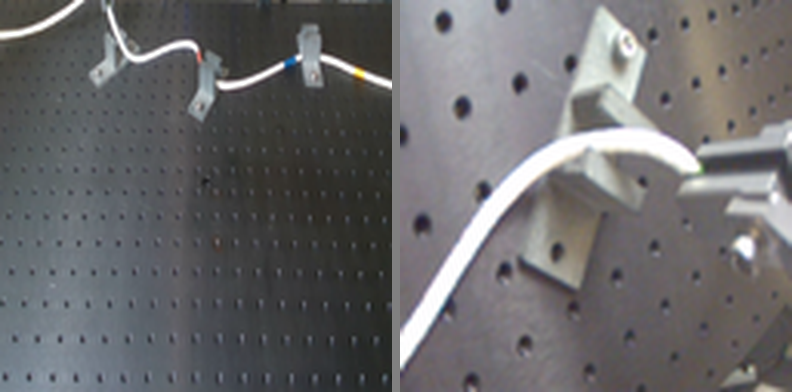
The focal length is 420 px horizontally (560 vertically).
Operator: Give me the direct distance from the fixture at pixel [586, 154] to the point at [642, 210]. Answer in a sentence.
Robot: They're about 0.059 m apart.
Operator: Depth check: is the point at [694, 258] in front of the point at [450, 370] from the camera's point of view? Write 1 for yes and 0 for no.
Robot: 0
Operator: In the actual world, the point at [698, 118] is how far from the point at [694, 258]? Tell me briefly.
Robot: About 0.056 m apart.
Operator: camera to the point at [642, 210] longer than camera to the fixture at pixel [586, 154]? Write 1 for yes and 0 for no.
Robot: 1
